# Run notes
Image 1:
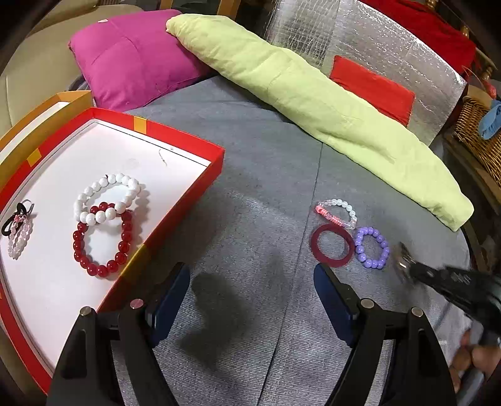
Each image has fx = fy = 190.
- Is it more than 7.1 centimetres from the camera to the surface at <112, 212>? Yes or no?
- yes
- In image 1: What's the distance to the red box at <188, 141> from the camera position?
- about 17.8 centimetres
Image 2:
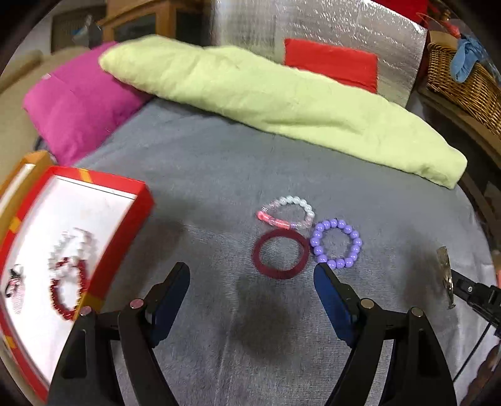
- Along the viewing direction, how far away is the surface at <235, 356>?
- about 10.7 centimetres
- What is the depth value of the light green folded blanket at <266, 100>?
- about 26.5 centimetres
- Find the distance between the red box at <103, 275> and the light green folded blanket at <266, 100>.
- about 30.8 centimetres
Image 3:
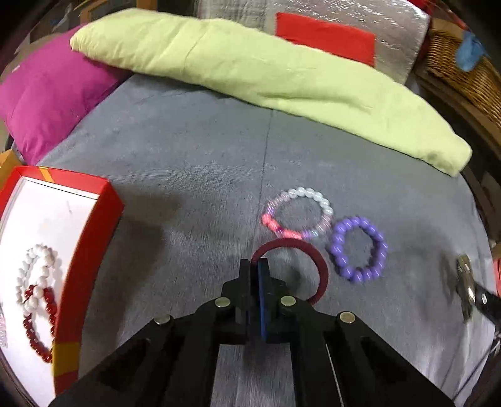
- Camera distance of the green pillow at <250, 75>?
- about 20.4 centimetres
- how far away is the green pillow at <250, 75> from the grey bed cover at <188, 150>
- about 13.7 centimetres
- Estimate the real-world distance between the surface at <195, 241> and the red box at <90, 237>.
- about 7.3 centimetres
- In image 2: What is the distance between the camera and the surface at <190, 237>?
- about 17.0 centimetres
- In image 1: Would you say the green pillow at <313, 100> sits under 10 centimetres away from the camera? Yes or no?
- no
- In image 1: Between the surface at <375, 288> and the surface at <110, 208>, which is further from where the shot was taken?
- the surface at <375, 288>
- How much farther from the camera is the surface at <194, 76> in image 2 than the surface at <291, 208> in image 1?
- 5.4 centimetres
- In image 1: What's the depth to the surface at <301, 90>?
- about 26.9 centimetres
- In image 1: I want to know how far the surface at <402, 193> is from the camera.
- about 30.8 centimetres
